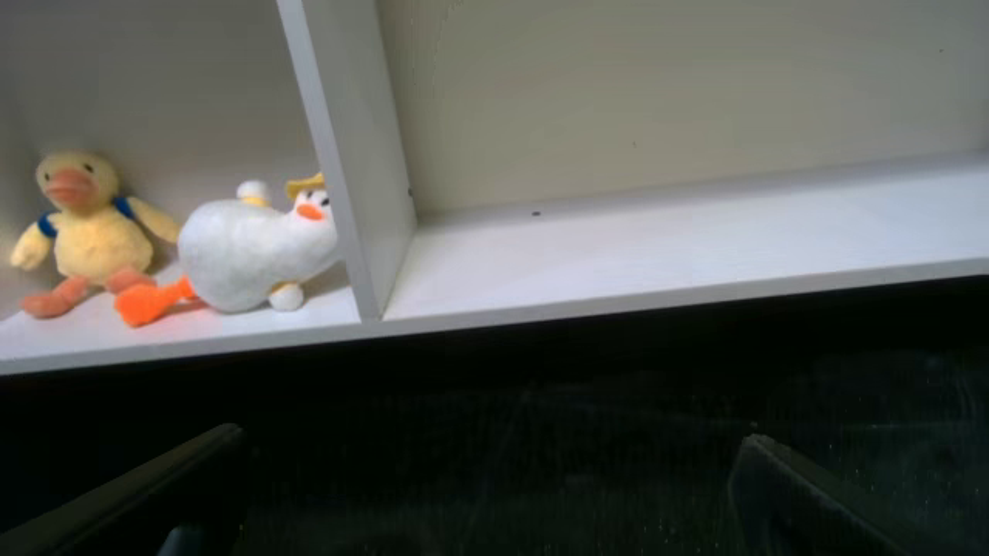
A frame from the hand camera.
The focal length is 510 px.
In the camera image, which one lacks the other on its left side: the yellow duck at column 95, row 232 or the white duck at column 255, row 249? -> the yellow duck
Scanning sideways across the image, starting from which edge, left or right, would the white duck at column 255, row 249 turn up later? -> right
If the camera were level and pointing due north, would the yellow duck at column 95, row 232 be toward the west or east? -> west
